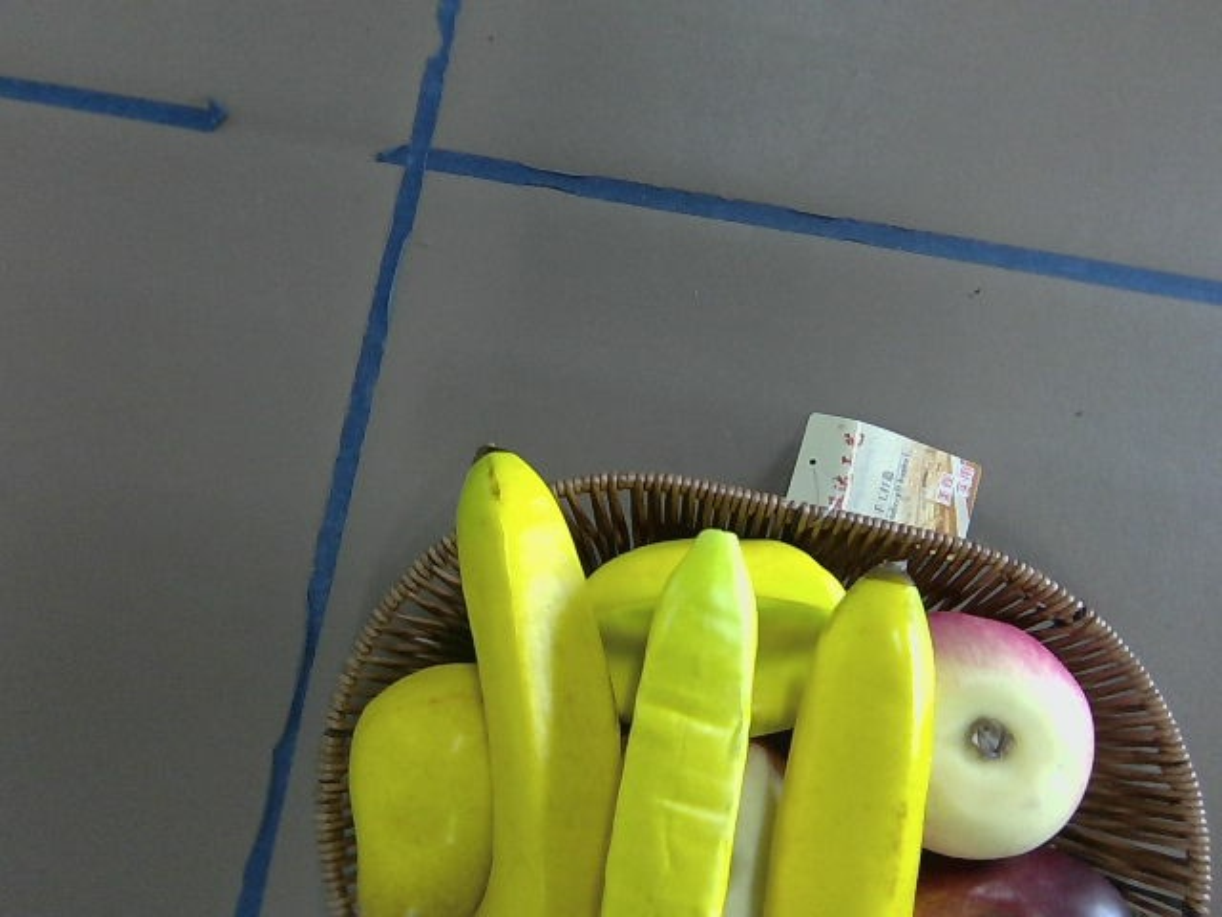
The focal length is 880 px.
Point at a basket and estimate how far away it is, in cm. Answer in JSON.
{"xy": [1138, 822], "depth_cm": 31.6}
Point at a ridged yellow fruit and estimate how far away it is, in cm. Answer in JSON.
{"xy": [850, 816], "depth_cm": 24.5}
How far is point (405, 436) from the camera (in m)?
0.370
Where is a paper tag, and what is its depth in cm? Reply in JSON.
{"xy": [854, 467], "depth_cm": 35.1}
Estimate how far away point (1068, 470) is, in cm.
35.8
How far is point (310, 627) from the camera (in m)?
0.365
